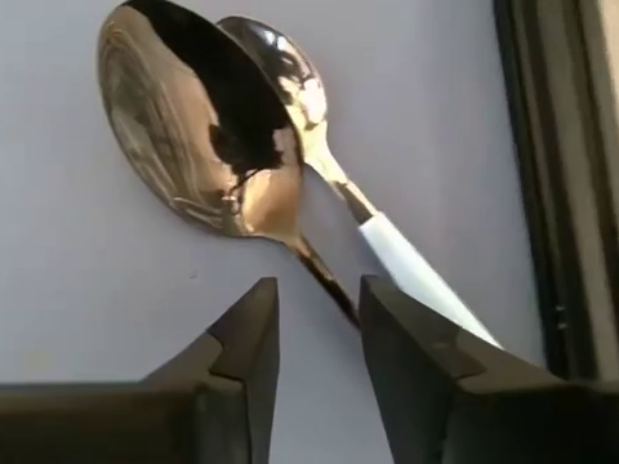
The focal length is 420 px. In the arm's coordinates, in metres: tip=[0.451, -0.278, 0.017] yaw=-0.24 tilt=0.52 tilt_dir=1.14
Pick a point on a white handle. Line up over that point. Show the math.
White handle: at (414, 275)
Spot straight below the gripper: (306, 304)
Offset right in the picture ~ 0.028 m
Offset up in the picture ~ 0.008 m
Picture right, in the arm's axes = (cos(yaw), sin(yaw)) = (cos(-0.24), sin(-0.24)) = (0.971, -0.238)
Picture up, in the arm's axes = (-sin(yaw), cos(yaw)) = (0.238, 0.971)
Move = offset right * picture right + offset up * picture up = 0.028 * (0.971, -0.238) + 0.008 * (0.238, 0.971) = (0.029, 0.001) m
Target = tip + move = (0.451, -0.278) + (0.029, 0.001) = (0.480, -0.277) m
Length of the move = sqrt(0.029**2 + 0.001**2) = 0.029 m
Lined up before moving (within 0.02 m)? 0.029 >= 0.02, so no
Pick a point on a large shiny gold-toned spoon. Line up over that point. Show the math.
Large shiny gold-toned spoon: at (196, 111)
Spot straight below the gripper: (306, 304)
Offset right in the picture ~ -0.030 m
Offset up in the picture ~ 0.045 m
Picture right, in the arm's axes = (cos(yaw), sin(yaw)) = (cos(-0.24), sin(-0.24)) = (0.971, -0.238)
Picture up, in the arm's axes = (-sin(yaw), cos(yaw)) = (0.238, 0.971)
Move = offset right * picture right + offset up * picture up = -0.030 * (0.971, -0.238) + 0.045 * (0.238, 0.971) = (-0.018, 0.051) m
Target = tip + move = (0.451, -0.278) + (-0.018, 0.051) = (0.433, -0.227) m
Length of the move = sqrt((-0.018)**2 + 0.051**2) = 0.054 m
Lined up before moving (within 0.02 m)? 0.054 >= 0.02, so no
